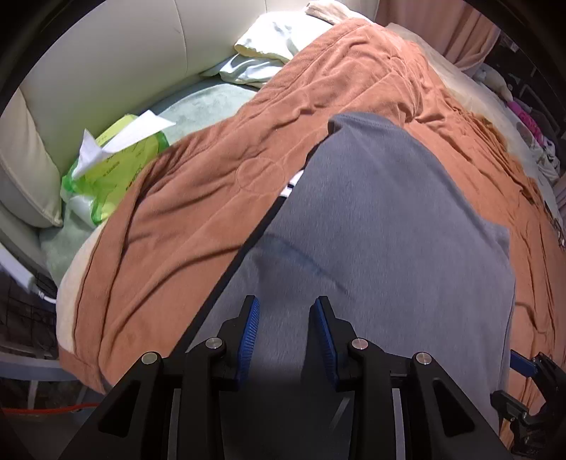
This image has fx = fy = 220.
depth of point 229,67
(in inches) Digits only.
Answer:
12.6
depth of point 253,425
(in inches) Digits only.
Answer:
3.4
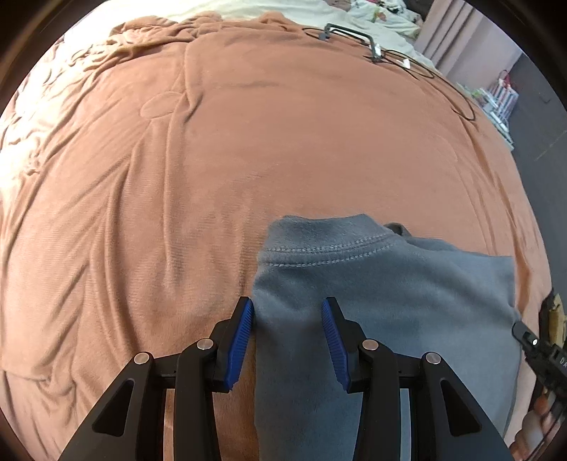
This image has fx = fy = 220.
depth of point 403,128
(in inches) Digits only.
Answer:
8.4
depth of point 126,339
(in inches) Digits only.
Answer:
3.6
